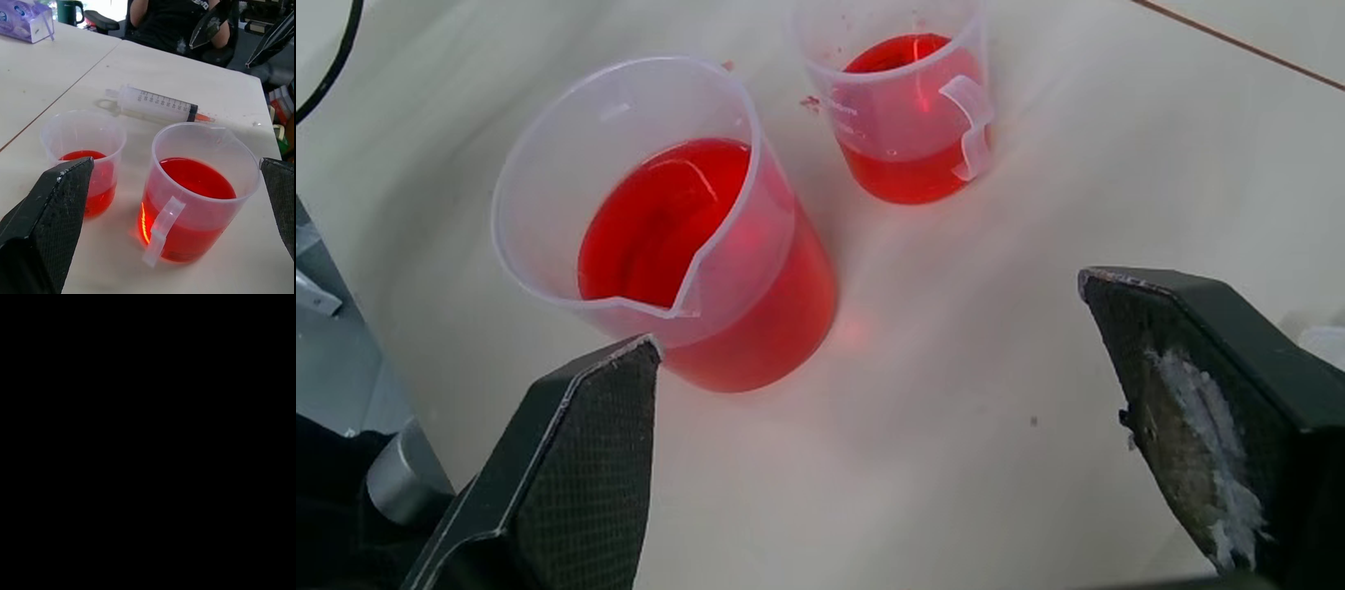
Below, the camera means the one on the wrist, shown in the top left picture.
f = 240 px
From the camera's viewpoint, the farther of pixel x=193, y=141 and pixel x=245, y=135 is pixel x=245, y=135.
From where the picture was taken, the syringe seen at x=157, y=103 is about 39.1 centimetres away.
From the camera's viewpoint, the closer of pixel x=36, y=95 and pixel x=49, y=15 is pixel x=36, y=95.
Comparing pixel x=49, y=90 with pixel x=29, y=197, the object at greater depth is pixel x=49, y=90.
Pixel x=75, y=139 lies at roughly 26.4 centimetres from the camera.
